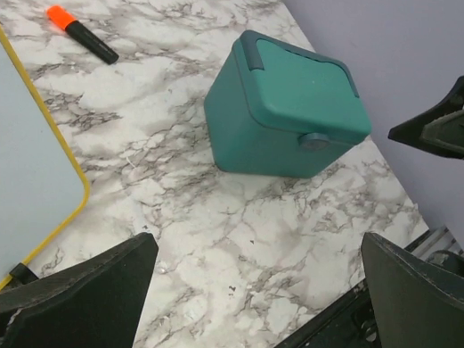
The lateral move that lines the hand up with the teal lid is 1.7 inches to the right.
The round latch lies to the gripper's right.
